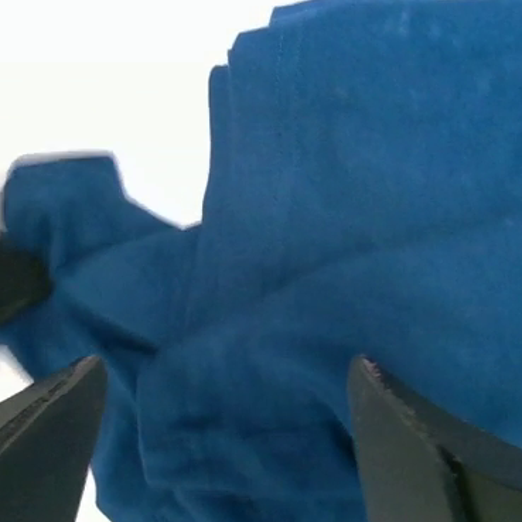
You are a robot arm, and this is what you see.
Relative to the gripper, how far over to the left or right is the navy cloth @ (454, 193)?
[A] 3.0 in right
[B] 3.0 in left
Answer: A
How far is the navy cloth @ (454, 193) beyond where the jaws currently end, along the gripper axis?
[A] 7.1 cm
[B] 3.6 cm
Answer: A
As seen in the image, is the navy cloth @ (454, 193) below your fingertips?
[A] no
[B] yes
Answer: A
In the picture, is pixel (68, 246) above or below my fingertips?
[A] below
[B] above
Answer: B
